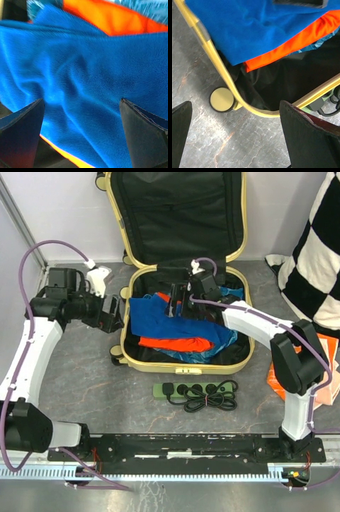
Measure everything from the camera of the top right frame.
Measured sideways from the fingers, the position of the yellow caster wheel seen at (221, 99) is 2.7 cm left.
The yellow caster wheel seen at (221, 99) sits 29.9 cm from the camera.
